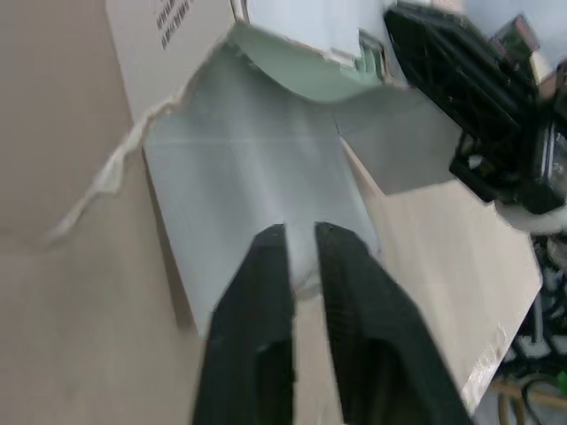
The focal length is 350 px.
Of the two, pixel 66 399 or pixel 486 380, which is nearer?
pixel 66 399

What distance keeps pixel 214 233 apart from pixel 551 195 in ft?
0.467

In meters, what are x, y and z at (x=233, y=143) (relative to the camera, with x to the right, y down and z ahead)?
(-0.026, -0.036, 0.187)

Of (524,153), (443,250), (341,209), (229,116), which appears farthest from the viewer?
(443,250)

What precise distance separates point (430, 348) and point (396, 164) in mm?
201

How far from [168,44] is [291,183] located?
0.374 ft

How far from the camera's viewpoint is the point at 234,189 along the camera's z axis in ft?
0.597

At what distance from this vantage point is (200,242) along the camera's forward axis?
16.2cm

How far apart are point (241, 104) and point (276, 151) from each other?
0.034 meters

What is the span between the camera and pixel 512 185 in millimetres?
166

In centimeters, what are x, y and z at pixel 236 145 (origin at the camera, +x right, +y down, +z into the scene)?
(-2.5, -3.6, 18.9)

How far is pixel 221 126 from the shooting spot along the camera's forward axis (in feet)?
0.603

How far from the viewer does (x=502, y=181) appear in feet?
0.561

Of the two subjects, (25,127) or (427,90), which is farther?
(427,90)

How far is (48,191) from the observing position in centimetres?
12.5

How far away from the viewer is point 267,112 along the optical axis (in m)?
0.210

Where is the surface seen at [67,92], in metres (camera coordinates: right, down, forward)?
(-0.083, -0.047, 0.137)

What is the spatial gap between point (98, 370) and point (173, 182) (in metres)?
0.079

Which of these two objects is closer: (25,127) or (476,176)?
(25,127)

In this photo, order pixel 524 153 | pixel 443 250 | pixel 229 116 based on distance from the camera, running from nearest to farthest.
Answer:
pixel 524 153 → pixel 229 116 → pixel 443 250

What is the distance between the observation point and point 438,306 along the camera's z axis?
0.311 metres

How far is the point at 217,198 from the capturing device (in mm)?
173

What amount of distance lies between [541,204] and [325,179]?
123 millimetres
